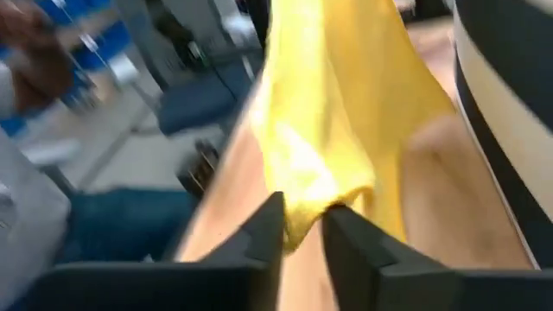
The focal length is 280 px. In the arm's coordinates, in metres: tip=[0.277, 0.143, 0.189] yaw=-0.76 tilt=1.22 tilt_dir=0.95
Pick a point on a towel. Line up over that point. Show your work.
Towel: at (302, 203)
Spot straight below the gripper: (303, 203)
Error right in the picture ≈ 0.002 m
Error up in the picture ≈ -0.008 m
Picture right, in the arm's axes = (cos(yaw), sin(yaw)) = (cos(-0.76), sin(-0.76)) = (0.725, -0.689)
Picture up, in the arm's axes = (-sin(yaw), cos(yaw)) = (0.689, 0.725)
Move = error right · picture right + error up · picture up = 0.002 · (0.725, -0.689) + (-0.008) · (0.689, 0.725) = (-0.004, -0.007) m
New position = tip + move = (0.277, 0.143) + (-0.004, -0.007) = (0.273, 0.136) m
Distance to move = √((-0.004)² + (-0.007)²) = 0.008 m
Already lined up (within 0.02 m)? 0.008 < 0.02, so yes
